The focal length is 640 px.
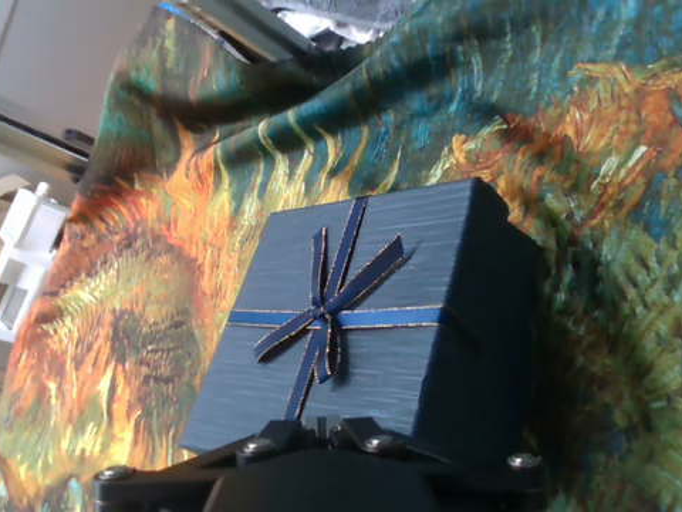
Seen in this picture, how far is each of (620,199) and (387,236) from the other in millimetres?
121

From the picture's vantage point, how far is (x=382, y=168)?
0.456m

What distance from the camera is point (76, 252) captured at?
0.697 meters

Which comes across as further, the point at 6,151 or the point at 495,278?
the point at 6,151

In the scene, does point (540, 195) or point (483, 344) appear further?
point (540, 195)

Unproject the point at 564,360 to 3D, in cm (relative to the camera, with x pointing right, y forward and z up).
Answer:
(11.2, 32.6, -5.2)

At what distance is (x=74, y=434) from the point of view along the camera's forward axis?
0.621 metres

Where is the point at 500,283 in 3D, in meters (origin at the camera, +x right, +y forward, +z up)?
(0.080, 0.323, -0.014)

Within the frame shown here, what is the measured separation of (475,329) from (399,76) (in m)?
0.210

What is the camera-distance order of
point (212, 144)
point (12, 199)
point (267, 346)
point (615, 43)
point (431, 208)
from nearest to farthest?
point (431, 208)
point (267, 346)
point (615, 43)
point (212, 144)
point (12, 199)

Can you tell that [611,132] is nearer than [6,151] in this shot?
Yes

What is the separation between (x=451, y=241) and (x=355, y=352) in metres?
0.069

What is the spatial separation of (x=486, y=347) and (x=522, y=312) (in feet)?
0.138

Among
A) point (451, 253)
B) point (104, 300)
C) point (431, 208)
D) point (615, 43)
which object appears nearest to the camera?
point (451, 253)

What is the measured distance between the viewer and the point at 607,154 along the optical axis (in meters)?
0.346

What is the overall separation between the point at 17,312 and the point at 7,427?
1.040 metres

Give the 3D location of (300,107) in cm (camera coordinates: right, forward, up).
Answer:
(-3.1, 48.9, 11.3)

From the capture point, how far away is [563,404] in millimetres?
319

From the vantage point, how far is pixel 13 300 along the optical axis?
1.618 meters

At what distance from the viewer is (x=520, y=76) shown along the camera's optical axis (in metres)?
0.400

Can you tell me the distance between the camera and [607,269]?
32.4 centimetres

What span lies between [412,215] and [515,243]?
0.190 feet

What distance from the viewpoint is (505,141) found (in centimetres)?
38.4
